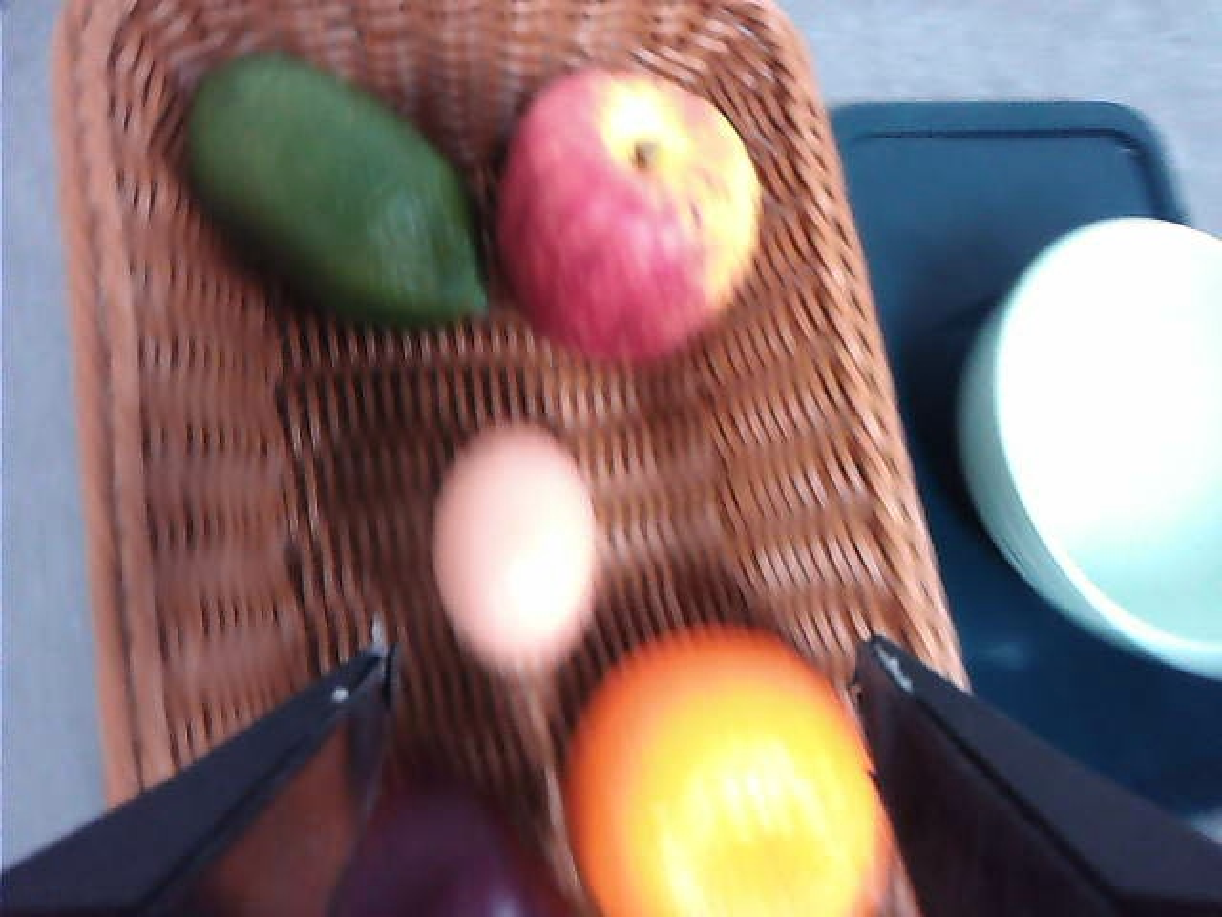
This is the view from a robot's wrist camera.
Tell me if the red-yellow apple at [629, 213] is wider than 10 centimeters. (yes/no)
No
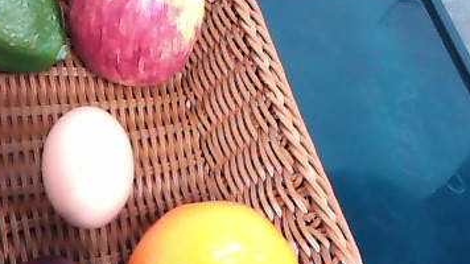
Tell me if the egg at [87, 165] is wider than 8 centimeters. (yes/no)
No
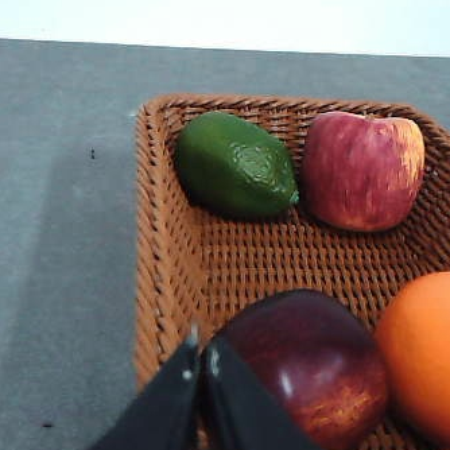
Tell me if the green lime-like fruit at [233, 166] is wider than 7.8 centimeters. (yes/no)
No
